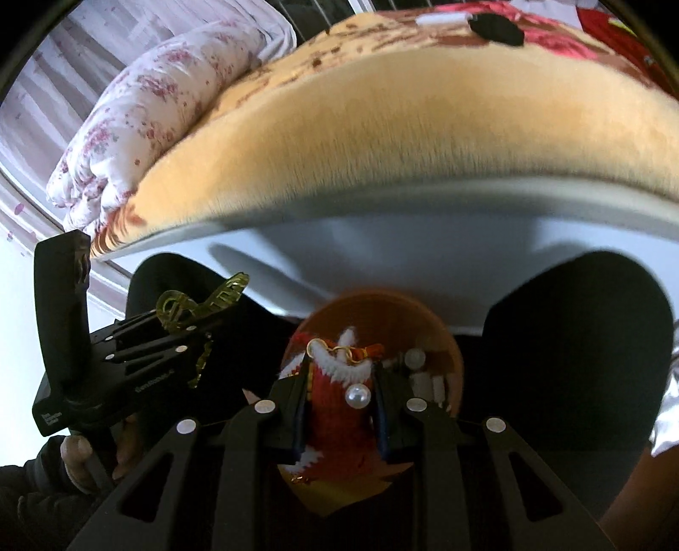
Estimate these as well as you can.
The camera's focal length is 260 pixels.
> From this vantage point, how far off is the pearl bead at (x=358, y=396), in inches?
Approximately 3.3 inches.
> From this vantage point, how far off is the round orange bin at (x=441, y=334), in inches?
Approximately 11.5 inches.
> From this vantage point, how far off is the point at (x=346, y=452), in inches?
Approximately 3.4 inches.
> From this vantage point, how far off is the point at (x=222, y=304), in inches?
Approximately 7.6 inches.
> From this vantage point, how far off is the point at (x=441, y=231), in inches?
Approximately 8.3 inches.
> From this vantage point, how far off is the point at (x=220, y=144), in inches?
Approximately 7.3 inches.
